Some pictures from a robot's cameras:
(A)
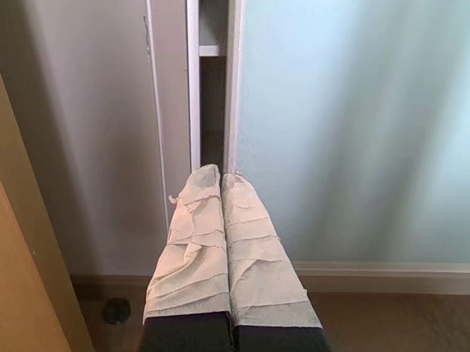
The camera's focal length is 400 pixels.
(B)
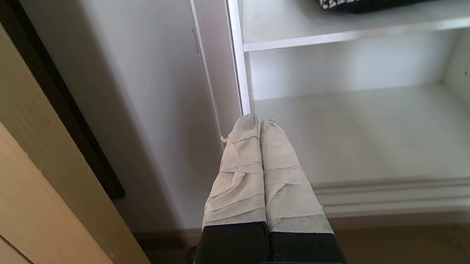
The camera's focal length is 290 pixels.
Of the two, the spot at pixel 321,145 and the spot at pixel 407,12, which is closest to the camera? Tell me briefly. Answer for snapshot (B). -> That's the spot at pixel 407,12.
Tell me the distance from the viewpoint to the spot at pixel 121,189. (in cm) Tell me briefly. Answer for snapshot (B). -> Estimated at 69.5 centimetres.
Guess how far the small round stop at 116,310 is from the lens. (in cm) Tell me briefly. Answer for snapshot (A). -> About 84.5 centimetres.
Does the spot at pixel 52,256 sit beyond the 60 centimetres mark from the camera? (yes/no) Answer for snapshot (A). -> no
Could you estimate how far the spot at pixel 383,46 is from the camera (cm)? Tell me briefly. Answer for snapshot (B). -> Its depth is about 106.8 centimetres.
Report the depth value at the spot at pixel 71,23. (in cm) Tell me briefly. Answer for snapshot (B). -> The camera is 44.6 centimetres from the spot at pixel 71,23.
